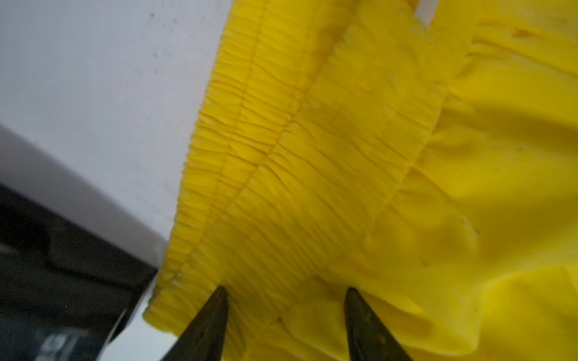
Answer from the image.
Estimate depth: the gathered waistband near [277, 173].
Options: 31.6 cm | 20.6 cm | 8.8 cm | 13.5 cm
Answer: 8.8 cm
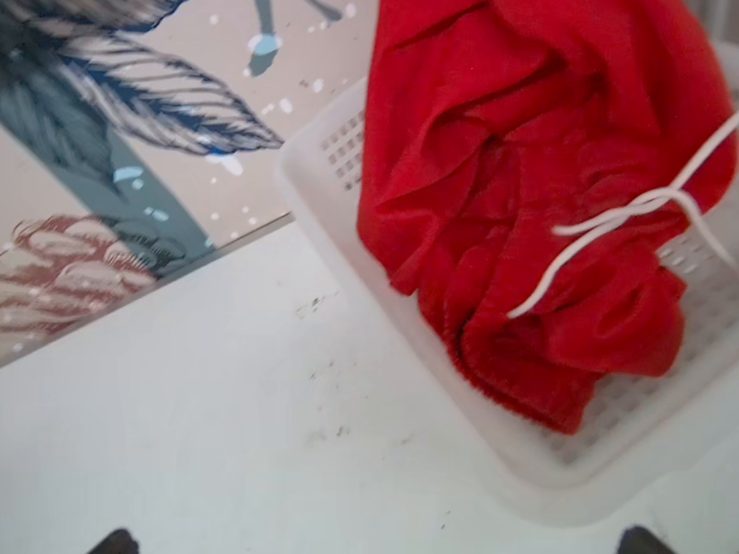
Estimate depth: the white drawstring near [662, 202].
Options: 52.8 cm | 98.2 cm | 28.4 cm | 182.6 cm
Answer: 28.4 cm
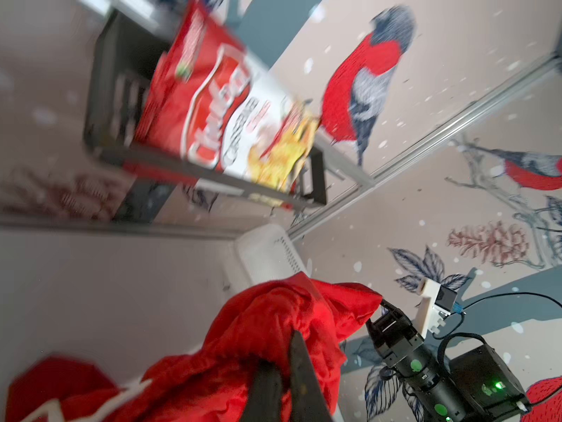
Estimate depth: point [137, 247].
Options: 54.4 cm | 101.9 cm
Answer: 54.4 cm
